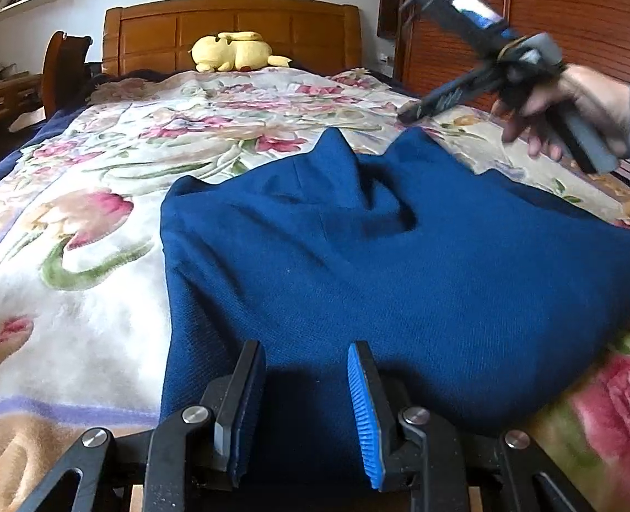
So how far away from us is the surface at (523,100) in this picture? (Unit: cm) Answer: 22.0
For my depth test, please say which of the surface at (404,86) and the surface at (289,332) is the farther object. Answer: surface at (404,86)
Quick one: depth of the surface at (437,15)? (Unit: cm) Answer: 20.1
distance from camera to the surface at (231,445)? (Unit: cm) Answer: 6.7
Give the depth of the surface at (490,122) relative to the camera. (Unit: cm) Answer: 74.1
